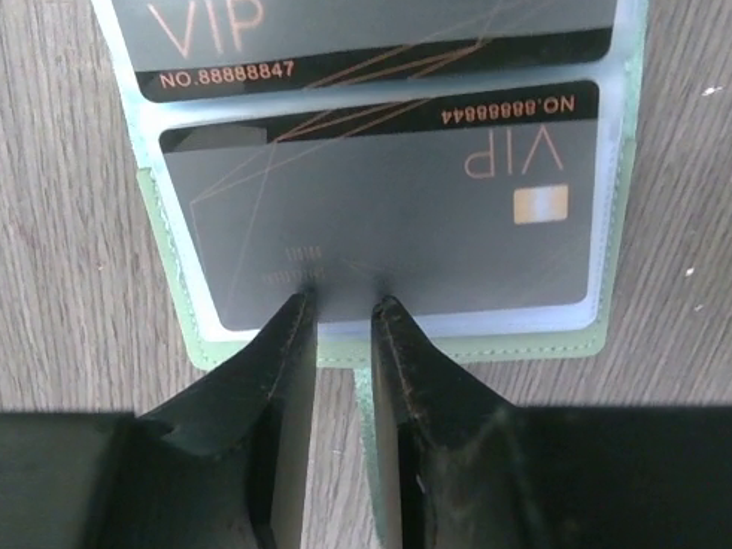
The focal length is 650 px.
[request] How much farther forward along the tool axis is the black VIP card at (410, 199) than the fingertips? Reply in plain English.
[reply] That'd be 0.9 centimeters.
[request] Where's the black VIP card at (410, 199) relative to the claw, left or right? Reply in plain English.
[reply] Pretty sure it's right.
